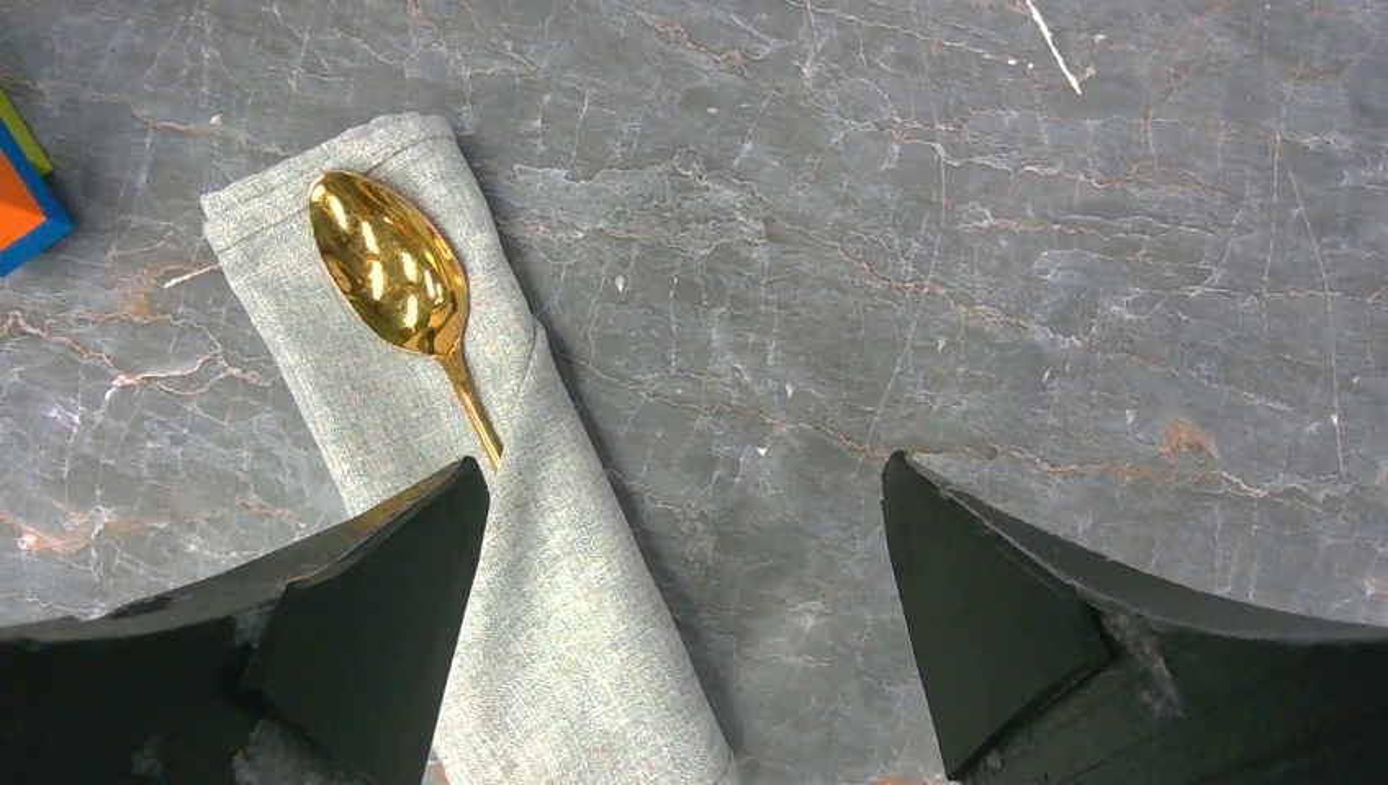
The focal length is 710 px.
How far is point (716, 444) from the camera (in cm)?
25.5
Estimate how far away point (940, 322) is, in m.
0.26
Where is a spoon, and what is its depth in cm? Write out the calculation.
Position in the image: (392, 262)
Endpoints: (386, 341), (464, 271)
Apparent span = √((464 − 386)² + (341 − 271)²) = 105 px
Physical span ≈ 3.5 cm
Depth = focal length × physical span ÷ apparent span = 710 × 3.5 ÷ 105 = 23.7 cm
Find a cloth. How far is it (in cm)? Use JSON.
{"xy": [575, 704], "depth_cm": 22.7}
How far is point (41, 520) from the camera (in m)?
0.26
